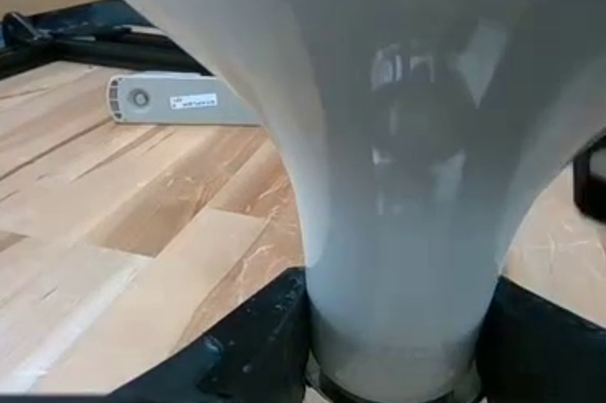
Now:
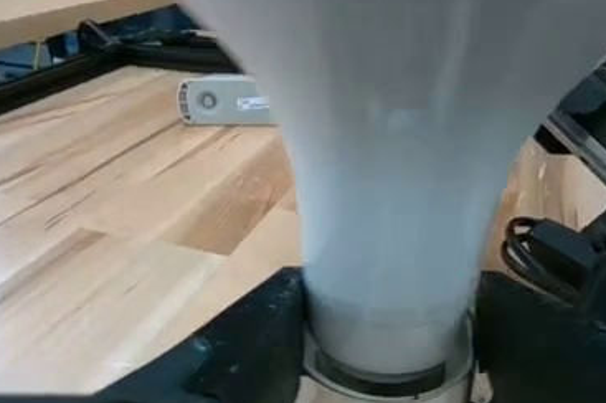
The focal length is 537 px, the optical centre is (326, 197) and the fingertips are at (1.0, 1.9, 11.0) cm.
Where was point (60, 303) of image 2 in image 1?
out of view
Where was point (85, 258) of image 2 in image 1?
[0, 261]
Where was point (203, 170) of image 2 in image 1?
[132, 170]
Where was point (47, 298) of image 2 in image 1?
out of view
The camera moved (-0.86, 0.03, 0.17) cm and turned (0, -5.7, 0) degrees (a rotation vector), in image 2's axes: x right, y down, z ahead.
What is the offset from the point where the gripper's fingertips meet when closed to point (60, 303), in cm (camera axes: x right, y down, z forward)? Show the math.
Match in image 1: out of view, so can't triangulate
Estimated depth: about 23.0 cm
Right of the camera = (x - centre x) * depth / focal length = (60 - 326) * 23.0 / 537 = -11.4 cm
Down from the camera = (y - centre y) * depth / focal length = (303 - 197) * 23.0 / 537 = 4.5 cm
From the fingertips = (right, down, depth) - fingertips = (-11.4, 4.5, 23.0) - (1.0, 1.9, 11.0) = (-12.4, 2.6, 12.0) cm
Between the fingers? no
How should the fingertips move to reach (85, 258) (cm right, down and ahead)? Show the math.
Match in image 1: (0, 261)
Lens distortion: small
Corrected for the turn = (0, 261) rotated by (0, 5.7, 0) degrees = (69, 258)
Parallax in x = 69 - 85 = -16 px
Pixels from centre = 69 - 326 = -257 px
Depth = (focal length * move right - pixels from centre * move ahead) / parallax = (537 * (-0.86) - (-257) * 0.17) / (-16) = (-461.82 - (-43.69)) / (-16) = -418.13 / (-16) = 26.1 cm
Right of the camera = (x - centre x) * depth / focal length = (85 - 326) * 26.1 / 537 = -11.7 cm
Down from the camera = (y - centre y) * depth / focal length = (258 - 197) * 26.1 / 537 = 3.0 cm
From the fingertips = (right, down, depth) - fingertips = (-11.7, 3.0, 26.1) - (1.0, 1.9, 11.0) = (-12.7, 1.1, 15.1) cm
Between the fingers? no
